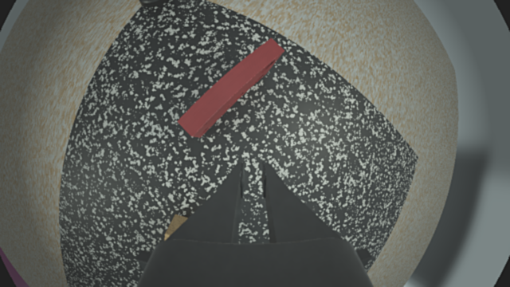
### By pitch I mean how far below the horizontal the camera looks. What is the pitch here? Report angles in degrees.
78

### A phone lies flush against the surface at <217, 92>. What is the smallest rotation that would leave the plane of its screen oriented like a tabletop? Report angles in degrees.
0

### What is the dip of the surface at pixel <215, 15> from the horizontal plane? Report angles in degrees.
0

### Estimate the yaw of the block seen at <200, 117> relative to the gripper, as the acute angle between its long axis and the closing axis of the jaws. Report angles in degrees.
45

